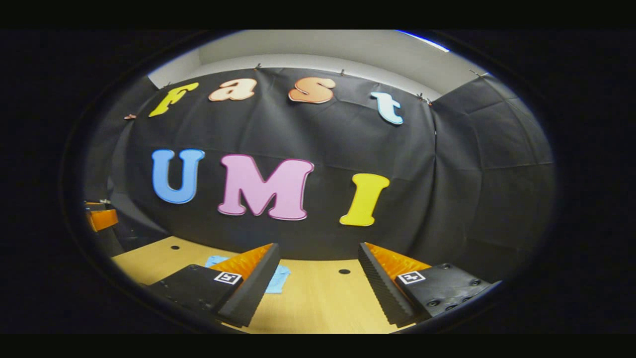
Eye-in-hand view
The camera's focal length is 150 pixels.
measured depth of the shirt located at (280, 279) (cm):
55.1
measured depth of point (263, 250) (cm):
12.5
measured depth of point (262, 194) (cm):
57.9
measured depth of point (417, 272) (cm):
6.6
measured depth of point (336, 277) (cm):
61.2
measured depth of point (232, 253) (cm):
63.7
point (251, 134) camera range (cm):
53.3
